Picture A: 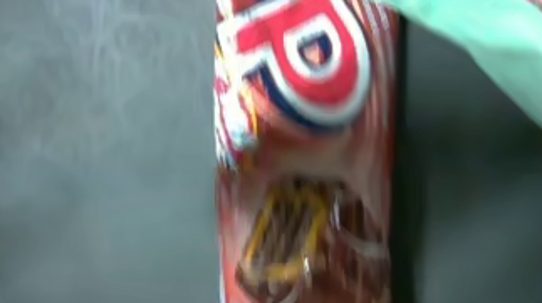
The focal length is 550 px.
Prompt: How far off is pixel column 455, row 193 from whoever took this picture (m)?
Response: 0.141 metres.

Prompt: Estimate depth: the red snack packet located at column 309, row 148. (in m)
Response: 0.128 metres.

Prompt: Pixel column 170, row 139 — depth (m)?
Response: 0.149 metres.

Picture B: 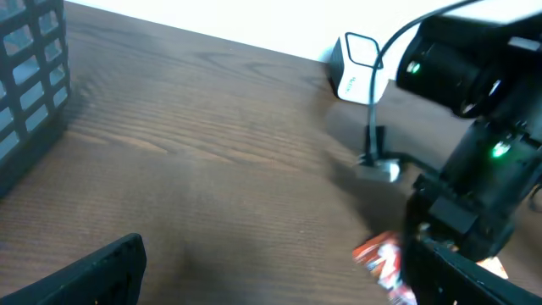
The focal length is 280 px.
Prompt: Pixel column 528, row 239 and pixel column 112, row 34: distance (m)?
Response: 0.696 metres.

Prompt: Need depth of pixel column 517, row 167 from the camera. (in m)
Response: 0.187 metres.

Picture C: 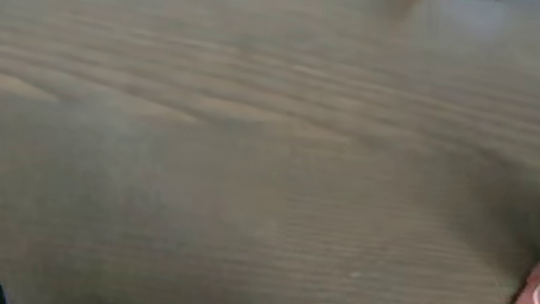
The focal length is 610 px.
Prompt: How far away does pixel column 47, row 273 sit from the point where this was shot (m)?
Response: 0.248 metres.

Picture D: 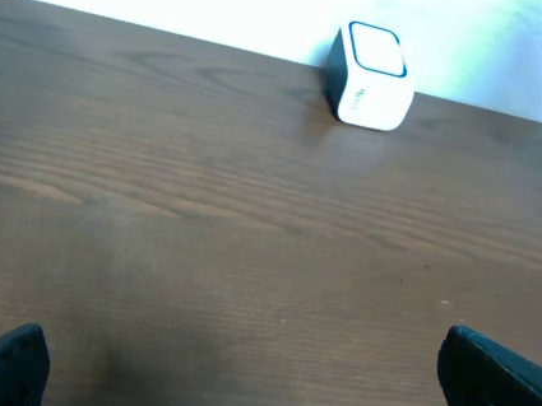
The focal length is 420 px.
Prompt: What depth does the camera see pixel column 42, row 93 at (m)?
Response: 0.376 metres.

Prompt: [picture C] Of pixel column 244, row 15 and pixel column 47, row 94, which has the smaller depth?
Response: Pixel column 47, row 94.

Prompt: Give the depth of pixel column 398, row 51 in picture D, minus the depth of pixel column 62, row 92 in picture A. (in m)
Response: 0.377 metres.

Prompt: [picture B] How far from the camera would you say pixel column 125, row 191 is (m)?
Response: 0.259 metres.

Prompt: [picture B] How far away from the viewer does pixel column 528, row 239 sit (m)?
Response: 0.363 metres.

